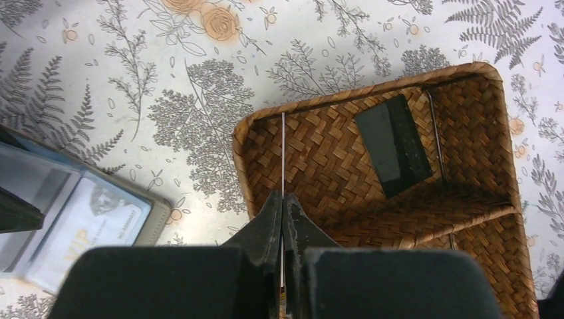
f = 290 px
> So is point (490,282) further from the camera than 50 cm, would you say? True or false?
False.
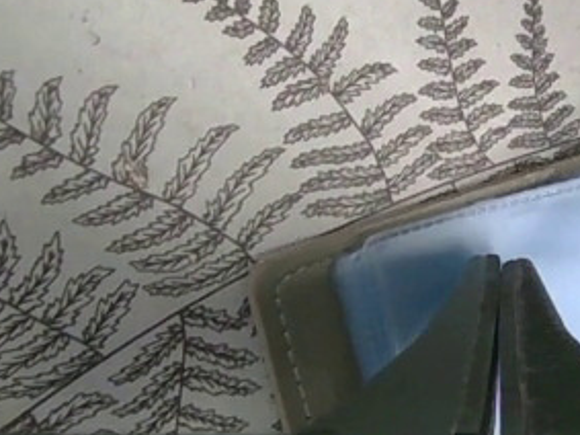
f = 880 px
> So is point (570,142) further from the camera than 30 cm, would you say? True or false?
False.
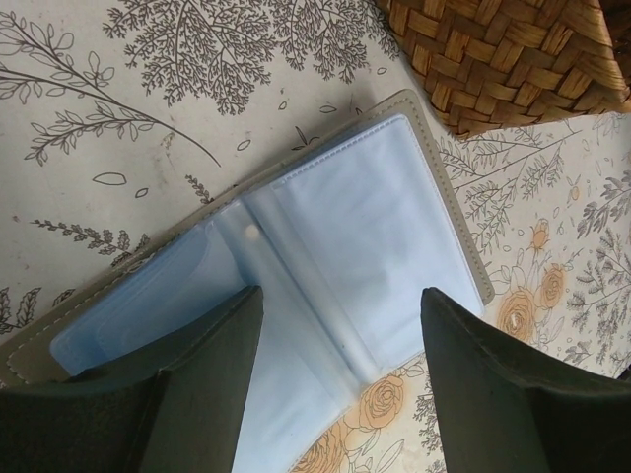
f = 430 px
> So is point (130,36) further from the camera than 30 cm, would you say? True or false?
False.
